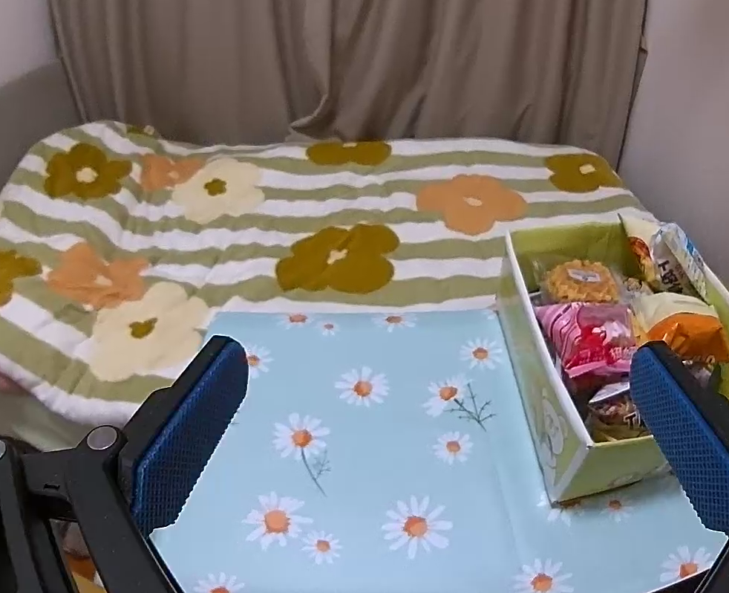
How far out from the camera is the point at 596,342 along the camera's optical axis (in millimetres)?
359

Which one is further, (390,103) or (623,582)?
(390,103)

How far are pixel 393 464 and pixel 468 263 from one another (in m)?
0.618

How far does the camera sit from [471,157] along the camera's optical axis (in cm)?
131.7

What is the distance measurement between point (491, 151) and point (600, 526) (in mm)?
1206

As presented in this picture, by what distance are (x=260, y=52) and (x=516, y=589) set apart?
1588mm

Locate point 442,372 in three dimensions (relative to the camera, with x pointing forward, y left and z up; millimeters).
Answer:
(538, -91, -92)

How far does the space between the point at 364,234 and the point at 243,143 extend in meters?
0.849

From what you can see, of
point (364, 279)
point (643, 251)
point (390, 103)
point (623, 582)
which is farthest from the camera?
point (390, 103)

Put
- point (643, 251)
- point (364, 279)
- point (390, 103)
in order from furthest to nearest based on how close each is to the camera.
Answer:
point (390, 103), point (364, 279), point (643, 251)

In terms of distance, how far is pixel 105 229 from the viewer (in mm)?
1051

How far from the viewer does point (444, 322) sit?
604mm

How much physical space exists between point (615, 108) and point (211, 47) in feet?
4.803

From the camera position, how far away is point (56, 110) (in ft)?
4.211

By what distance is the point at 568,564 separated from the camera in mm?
342

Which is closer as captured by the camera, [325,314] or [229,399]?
[229,399]

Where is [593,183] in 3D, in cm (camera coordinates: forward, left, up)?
(118.8, -66.6, 31.8)

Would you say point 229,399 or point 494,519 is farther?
point 494,519

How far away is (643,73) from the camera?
1.206 m

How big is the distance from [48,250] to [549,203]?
129.4cm

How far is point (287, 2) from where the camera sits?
127.2cm

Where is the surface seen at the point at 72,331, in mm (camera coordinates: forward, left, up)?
(785, 589, -96)

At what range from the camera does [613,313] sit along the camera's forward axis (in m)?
0.375
